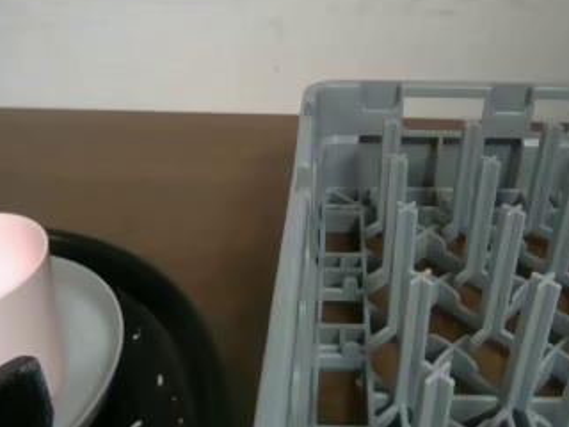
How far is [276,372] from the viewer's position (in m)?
0.19

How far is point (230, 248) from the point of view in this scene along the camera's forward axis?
0.43 meters

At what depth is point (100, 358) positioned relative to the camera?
1.059 feet

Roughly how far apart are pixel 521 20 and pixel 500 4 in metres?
0.03

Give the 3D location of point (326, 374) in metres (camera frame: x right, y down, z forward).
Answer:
(0.023, 0.084, 0.309)

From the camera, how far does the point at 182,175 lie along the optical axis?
0.52 metres

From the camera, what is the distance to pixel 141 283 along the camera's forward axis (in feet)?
1.20

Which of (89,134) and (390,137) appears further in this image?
(89,134)

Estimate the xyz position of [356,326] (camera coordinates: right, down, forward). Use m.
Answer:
(0.041, 0.063, 0.325)

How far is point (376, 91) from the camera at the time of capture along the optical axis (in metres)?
0.42

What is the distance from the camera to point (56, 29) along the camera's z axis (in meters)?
0.61

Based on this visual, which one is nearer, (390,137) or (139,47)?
(390,137)

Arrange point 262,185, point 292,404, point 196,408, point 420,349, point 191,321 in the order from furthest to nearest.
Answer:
point 262,185, point 191,321, point 196,408, point 420,349, point 292,404

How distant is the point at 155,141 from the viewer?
0.58 meters

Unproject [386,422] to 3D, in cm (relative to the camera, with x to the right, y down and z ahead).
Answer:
(4.8, 9.7, 27.1)

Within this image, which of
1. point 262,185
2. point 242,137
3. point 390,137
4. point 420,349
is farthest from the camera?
point 242,137

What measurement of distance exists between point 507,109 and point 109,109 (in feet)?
1.41

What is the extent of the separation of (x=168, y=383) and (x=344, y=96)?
230mm

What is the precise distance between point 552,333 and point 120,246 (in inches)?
10.81

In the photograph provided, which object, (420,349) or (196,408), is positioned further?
(196,408)

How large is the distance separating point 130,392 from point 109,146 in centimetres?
32.4

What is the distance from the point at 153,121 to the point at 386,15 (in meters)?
0.27

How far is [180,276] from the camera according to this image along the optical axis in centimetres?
40.0
